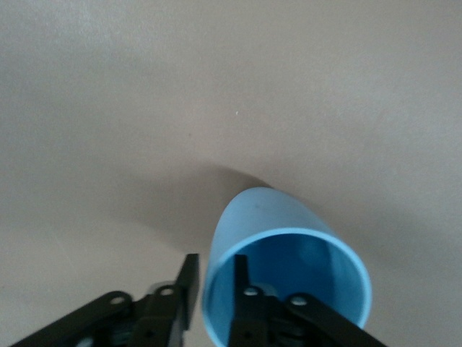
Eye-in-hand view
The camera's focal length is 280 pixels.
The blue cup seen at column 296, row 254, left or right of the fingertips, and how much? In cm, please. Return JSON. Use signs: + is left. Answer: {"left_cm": -5.5}
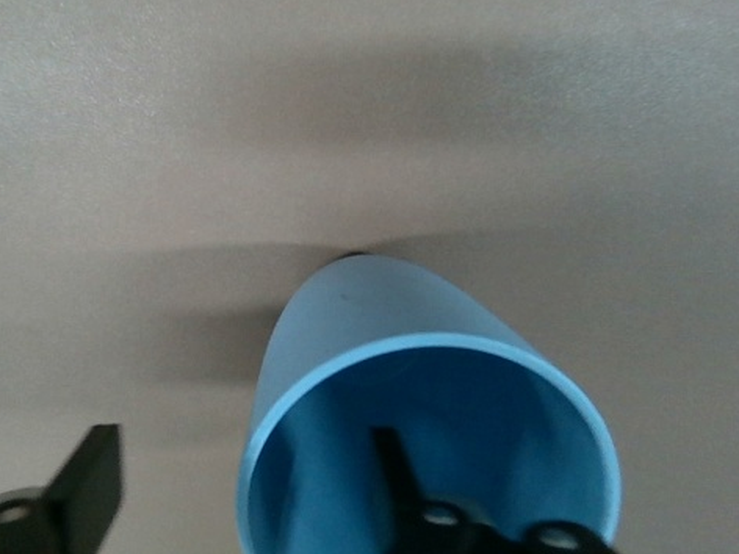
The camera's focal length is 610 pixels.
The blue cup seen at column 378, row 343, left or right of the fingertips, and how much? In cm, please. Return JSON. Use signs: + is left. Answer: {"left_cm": -2.8}
